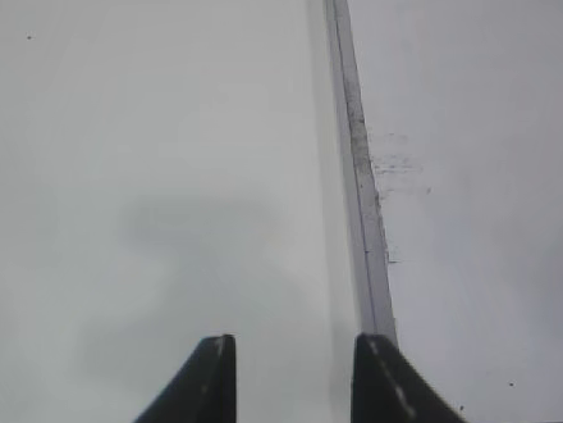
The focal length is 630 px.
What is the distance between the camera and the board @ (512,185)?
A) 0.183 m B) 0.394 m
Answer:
B
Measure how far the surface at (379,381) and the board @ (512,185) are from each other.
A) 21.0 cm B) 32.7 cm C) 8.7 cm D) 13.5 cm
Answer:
B
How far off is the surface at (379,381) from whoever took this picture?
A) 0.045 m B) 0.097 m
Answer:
B
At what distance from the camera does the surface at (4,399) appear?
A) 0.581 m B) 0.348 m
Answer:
B
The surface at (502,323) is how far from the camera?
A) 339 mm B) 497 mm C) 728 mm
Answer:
A
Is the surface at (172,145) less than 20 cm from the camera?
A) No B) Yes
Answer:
A
